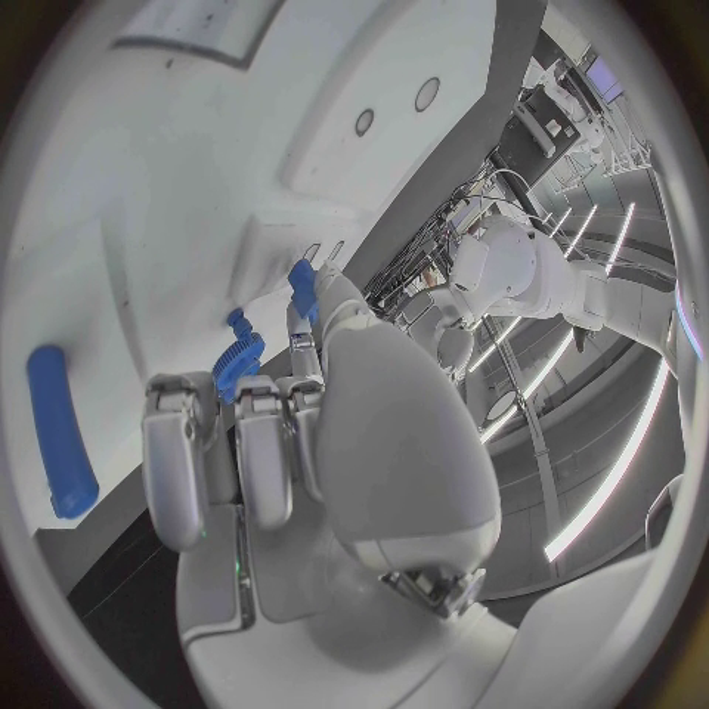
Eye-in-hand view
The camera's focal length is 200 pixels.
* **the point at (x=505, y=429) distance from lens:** 2.734 meters.
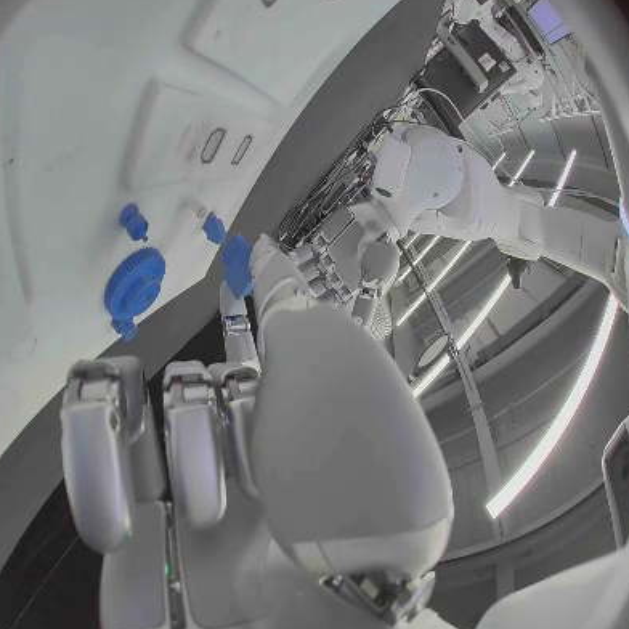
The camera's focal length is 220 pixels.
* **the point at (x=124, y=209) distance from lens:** 0.093 meters.
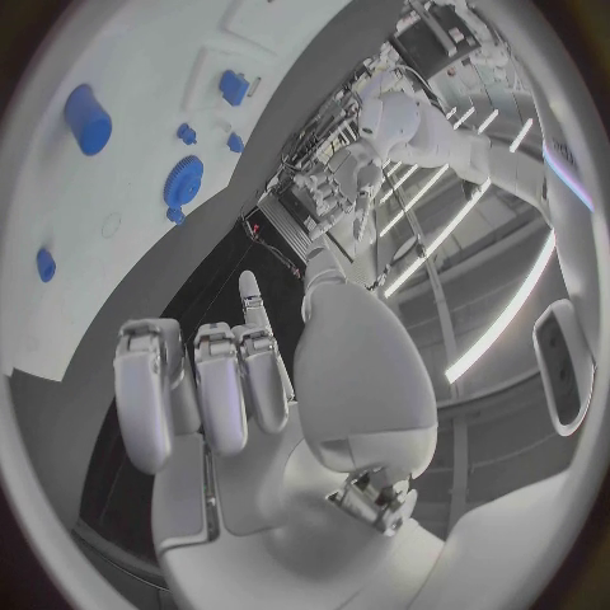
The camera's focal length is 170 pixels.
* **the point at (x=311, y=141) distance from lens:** 0.541 meters.
